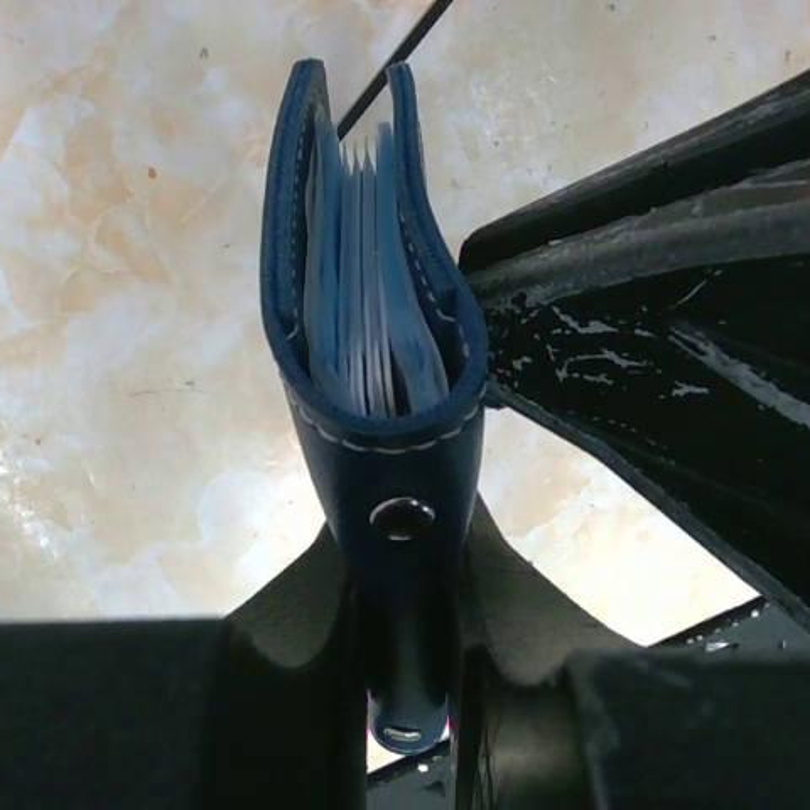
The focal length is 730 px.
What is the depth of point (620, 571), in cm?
27.4
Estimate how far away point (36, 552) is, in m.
0.21
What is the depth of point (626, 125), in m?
0.22
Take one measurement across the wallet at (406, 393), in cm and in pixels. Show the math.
Actual size: about 1.9 cm
Opposite edges: (294, 423), (487, 372)
Size in pixels = sqrt((487 - 294)^2 + (423 - 372)^2) = 200 px
